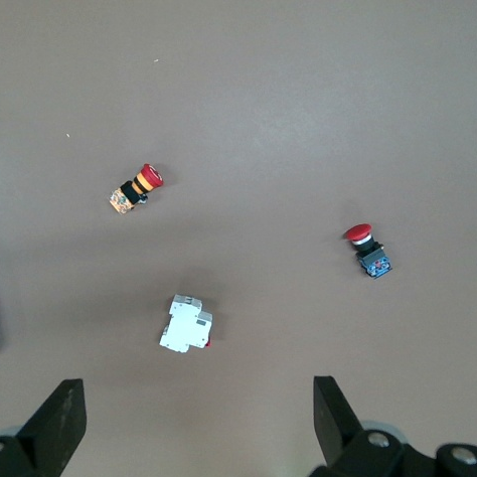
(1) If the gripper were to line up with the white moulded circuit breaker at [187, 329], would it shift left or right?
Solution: left
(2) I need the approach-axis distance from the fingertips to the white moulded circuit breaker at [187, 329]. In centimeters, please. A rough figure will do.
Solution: Looks like 41 cm.
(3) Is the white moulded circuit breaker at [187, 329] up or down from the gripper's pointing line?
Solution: Move down.
